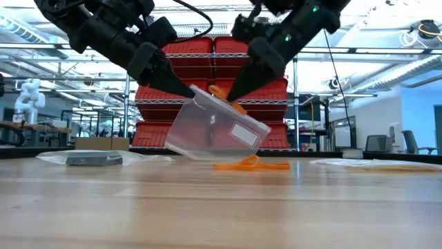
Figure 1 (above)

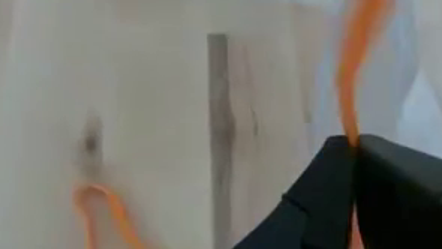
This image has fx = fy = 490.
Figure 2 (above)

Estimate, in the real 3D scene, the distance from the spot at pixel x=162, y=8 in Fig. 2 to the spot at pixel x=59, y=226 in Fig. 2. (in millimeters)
~108 millimetres

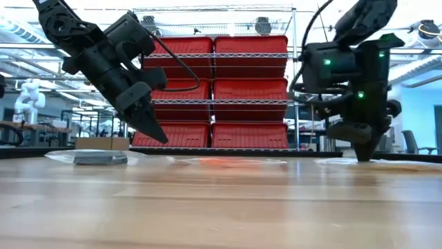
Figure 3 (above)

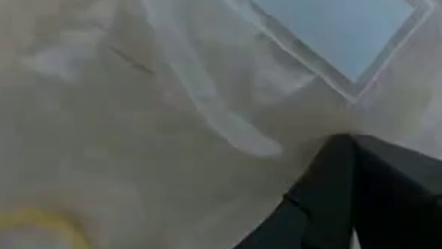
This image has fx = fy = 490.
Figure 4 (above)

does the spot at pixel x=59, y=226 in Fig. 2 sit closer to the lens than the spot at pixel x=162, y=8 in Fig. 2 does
Yes

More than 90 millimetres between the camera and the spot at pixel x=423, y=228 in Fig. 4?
No

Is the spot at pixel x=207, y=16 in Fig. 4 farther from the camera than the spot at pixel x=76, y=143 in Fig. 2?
No

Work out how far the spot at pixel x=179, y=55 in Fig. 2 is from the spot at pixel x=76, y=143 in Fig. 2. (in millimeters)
~59 millimetres

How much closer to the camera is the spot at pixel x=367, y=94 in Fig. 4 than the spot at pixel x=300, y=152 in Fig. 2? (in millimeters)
122 millimetres

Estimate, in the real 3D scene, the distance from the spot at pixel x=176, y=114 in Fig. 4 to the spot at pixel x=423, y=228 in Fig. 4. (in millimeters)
~51 millimetres

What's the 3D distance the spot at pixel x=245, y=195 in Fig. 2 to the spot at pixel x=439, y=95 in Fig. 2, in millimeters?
~112 millimetres

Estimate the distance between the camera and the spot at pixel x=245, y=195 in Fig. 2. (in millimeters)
~216 millimetres

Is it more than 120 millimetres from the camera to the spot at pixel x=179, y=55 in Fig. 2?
Yes

